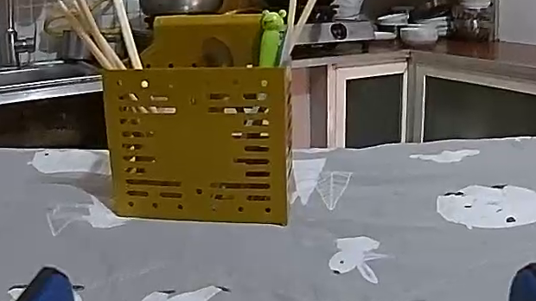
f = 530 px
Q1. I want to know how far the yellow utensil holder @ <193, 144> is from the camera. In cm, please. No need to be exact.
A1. 42 centimetres

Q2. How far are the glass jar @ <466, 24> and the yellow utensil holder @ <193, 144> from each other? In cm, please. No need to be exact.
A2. 177 centimetres

